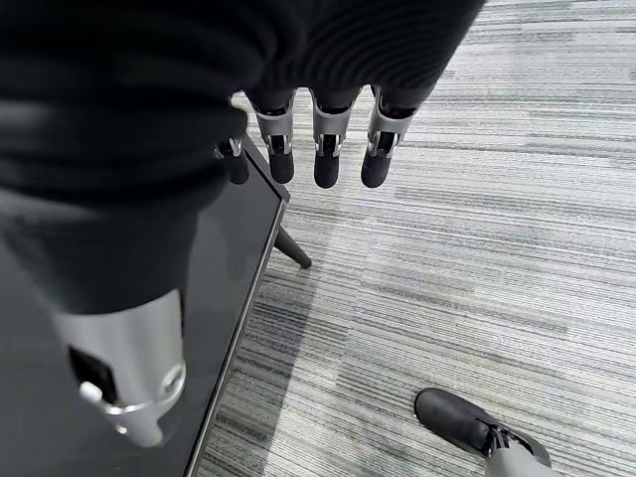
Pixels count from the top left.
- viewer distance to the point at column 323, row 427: 0.558 meters
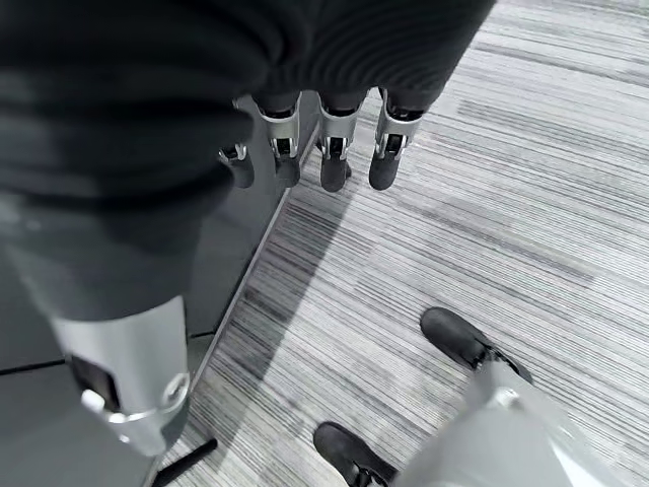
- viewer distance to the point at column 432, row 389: 0.570 meters
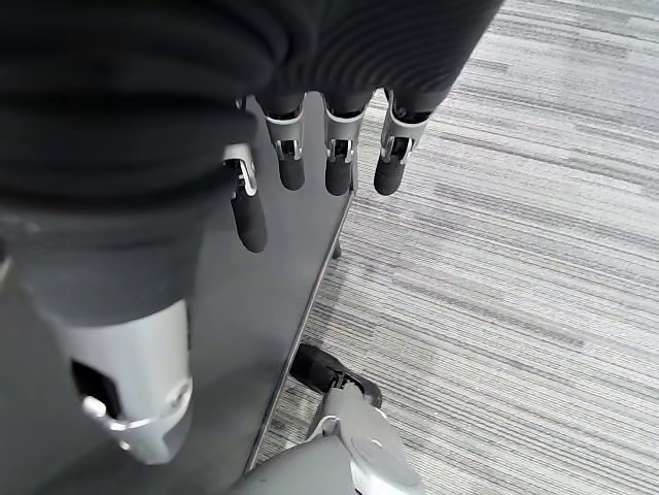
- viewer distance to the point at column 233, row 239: 0.186 meters
